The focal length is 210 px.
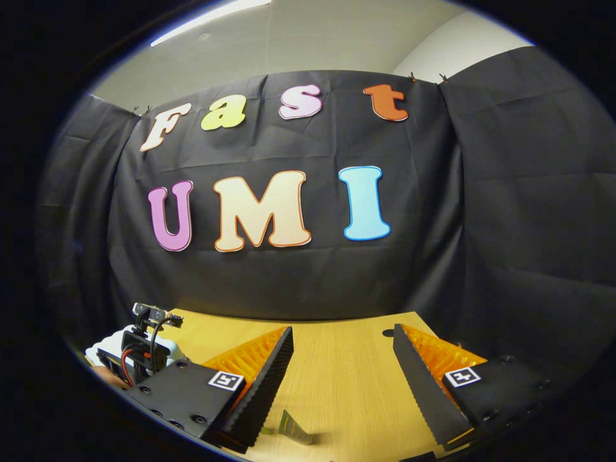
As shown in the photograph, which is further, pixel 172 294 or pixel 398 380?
pixel 172 294

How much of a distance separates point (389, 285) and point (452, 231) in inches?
15.24

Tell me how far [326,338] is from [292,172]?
0.682m

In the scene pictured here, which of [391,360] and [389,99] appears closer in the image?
[391,360]

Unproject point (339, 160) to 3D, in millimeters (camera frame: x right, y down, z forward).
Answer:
(114, -309, 742)

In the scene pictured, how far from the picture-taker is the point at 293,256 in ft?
2.409

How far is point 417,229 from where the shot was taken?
2.317 ft

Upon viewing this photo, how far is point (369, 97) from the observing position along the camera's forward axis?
0.735 m

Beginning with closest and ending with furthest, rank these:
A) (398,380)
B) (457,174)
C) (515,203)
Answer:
(398,380) < (515,203) < (457,174)

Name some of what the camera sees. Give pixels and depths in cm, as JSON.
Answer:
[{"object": "desk", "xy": [342, 372], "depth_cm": 42.0}]

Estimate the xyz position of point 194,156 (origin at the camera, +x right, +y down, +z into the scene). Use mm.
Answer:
(-515, -366, 753)

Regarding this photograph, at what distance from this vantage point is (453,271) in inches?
28.00

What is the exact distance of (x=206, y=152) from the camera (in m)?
0.754

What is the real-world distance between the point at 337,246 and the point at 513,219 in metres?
0.677

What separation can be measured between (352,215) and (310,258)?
0.770 feet

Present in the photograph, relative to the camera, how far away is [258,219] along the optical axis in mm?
735

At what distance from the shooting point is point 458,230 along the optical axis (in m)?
0.718

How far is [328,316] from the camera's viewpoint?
2.412 feet
